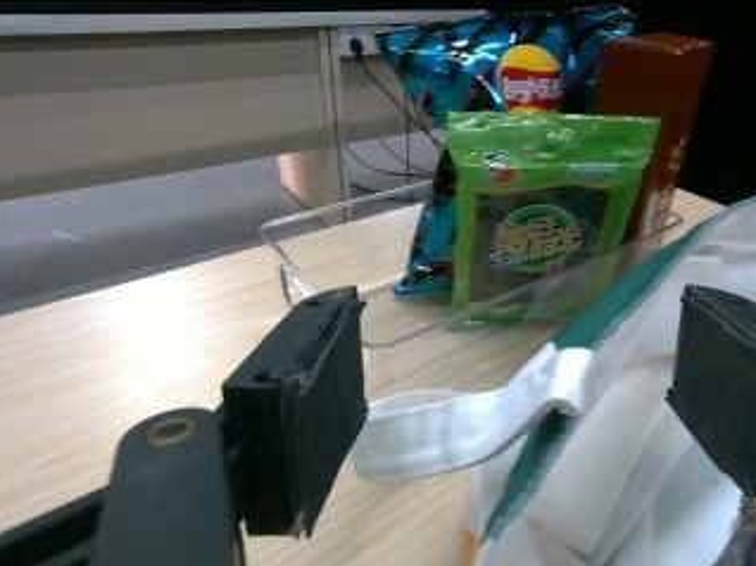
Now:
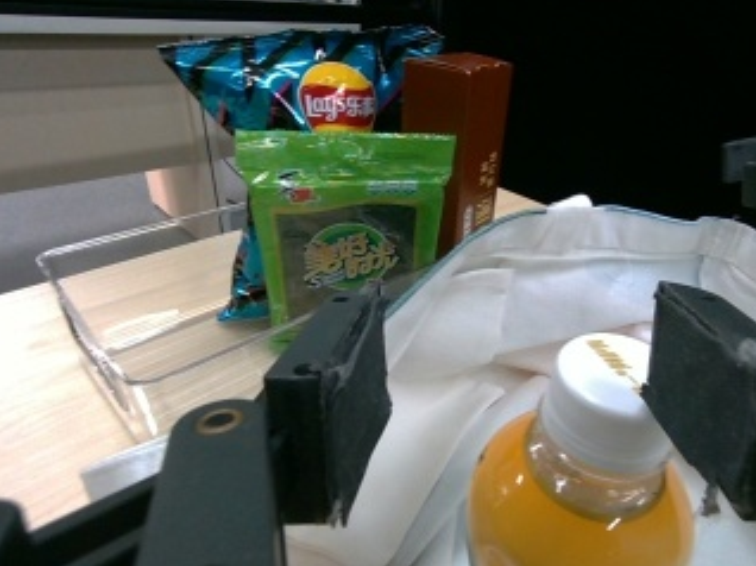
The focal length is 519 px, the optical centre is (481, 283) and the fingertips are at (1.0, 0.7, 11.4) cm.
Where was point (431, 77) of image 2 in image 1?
[635, 58]
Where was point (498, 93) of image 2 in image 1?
[697, 75]
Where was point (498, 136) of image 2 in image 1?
[689, 121]
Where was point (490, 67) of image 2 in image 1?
[696, 47]
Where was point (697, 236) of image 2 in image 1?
out of view
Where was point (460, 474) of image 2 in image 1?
[656, 462]
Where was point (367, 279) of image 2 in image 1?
[548, 261]
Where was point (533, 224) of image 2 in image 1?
out of view
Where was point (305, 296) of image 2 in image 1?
[486, 275]
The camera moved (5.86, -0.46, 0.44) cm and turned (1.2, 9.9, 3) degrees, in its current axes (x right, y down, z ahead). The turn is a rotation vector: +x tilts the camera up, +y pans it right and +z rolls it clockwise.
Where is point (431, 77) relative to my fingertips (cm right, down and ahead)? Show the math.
In image 1: (635, 58)
Lens distortion: small
With the camera's turn undone = (635, 58) rotated by (-1.2, -9.9, -3) degrees = (529, 73)
Disparity in x = 529 - 431 = 98 px
Pixels from centre = 529 - 481 = 48 px
Depth = (focal length · move right - pixels from centre · move ahead) / disparity = (519 · 5.86 - 48 · 0.44) / 98 = (3041.34 - 21.12) / 98 = 3020.22 / 98 = 30.8 cm
Right of the camera = (x - centre x) · depth / focal length = (431 - 481) · 30.8 / 519 = -3.0 cm
Down from the camera = (y - centre y) · depth / focal length = (77 - 283) · 30.8 / 519 = -12.2 cm
Offset = (right, down, depth) - fingertips = (-3.0, -12.2, 30.8) - (1.0, 0.7, 11.4) = (-4.0, -12.9, 19.4) cm
If I closed now, would that point be between the fingertips? no
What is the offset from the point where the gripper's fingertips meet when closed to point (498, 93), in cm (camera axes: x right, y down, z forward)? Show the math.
In image 1: (697, 75)
Lens distortion: small
With the camera's turn undone = (697, 75) rotated by (-1.2, -9.9, -3) degrees = (587, 90)
Disparity in x = 587 - 498 = 89 px
Pixels from centre = 587 - 481 = 106 px
Depth = (focal length · move right - pixels from centre · move ahead) / disparity = (519 · 5.86 - 106 · 0.44) / 89 = (3041.34 - 46.64) / 89 = 2994.7 / 89 = 33.6 cm
Right of the camera = (x - centre x) · depth / focal length = (498 - 481) · 33.6 / 519 = 1.1 cm
Down from the camera = (y - centre y) · depth / focal length = (93 - 283) · 33.6 / 519 = -12.3 cm
Offset = (right, down, depth) - fingertips = (1.1, -12.3, 33.6) - (1.0, 0.7, 11.4) = (0.1, -13.0, 22.2) cm
If I closed now, would that point be between the fingertips? no
